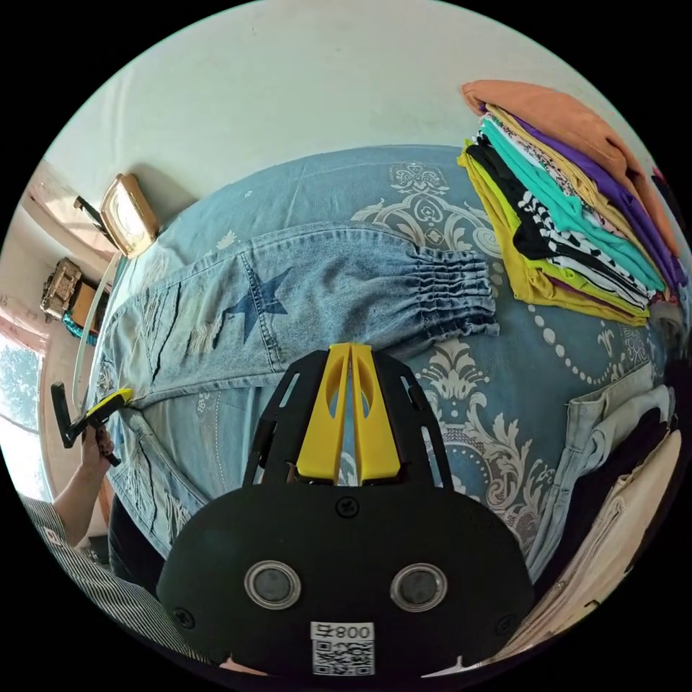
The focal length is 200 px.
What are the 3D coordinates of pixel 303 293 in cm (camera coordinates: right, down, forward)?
(-5.7, -7.5, 25.0)

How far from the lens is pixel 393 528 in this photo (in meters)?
0.040

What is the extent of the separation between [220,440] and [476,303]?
35.0 centimetres

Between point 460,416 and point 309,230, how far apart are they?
1.043ft

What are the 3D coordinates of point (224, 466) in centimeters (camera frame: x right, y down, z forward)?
(-16.4, 15.2, 21.4)

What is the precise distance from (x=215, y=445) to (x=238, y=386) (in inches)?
3.69

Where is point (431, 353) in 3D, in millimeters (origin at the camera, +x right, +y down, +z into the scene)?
(84, 1, 194)

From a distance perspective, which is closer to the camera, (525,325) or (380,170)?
(525,325)

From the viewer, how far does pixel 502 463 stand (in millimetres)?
147

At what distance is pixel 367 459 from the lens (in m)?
0.063

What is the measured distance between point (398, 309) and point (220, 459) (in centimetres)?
29.4

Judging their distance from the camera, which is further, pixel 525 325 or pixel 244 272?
pixel 244 272

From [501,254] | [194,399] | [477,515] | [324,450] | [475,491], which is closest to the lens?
[477,515]

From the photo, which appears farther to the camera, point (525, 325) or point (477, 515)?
point (525, 325)

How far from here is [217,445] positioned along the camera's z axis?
0.734 feet

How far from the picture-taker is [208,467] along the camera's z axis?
21.9cm

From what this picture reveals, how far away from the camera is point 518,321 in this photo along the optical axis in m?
0.178

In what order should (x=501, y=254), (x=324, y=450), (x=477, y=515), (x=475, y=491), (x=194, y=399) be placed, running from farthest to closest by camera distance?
(x=194, y=399), (x=501, y=254), (x=475, y=491), (x=324, y=450), (x=477, y=515)

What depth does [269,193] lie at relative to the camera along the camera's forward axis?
343 mm

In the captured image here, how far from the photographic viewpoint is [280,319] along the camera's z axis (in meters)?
0.248

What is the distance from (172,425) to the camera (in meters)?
0.254

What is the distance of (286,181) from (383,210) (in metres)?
0.265

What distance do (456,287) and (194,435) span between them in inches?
15.73
